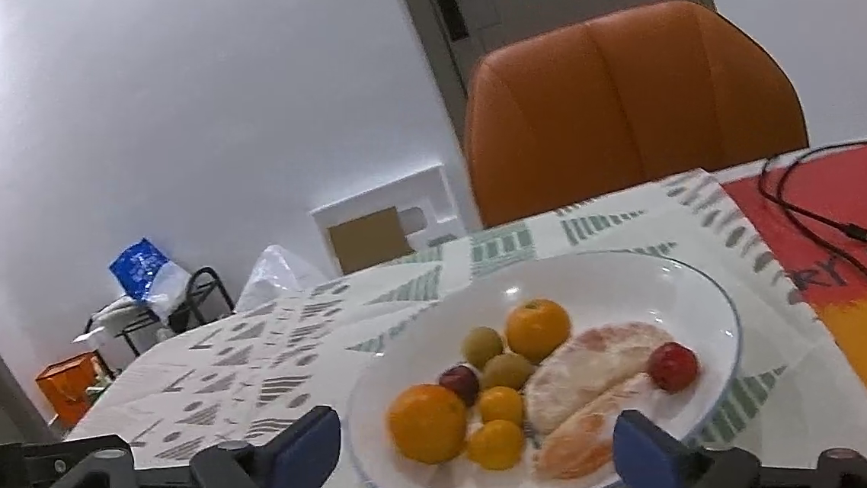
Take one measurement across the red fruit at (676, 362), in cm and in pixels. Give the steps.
True size ~ 2.3 cm
Endpoints: (654, 381), (692, 351)
Apparent size = sqrt((692 - 654)**2 + (381 - 351)**2) = 48 px
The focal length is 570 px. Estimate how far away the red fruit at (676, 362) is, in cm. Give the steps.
Distance from the camera = focal length * true size / apparent size = 570 * 2.3 / 48 = 27.3 cm
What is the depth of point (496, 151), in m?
0.70
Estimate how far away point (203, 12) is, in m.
1.53
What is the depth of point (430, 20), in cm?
154.1
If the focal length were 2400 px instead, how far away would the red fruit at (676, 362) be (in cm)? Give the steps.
Distance from the camera = focal length * true size / apparent size = 2400 * 2.3 / 48 = 115.0 cm
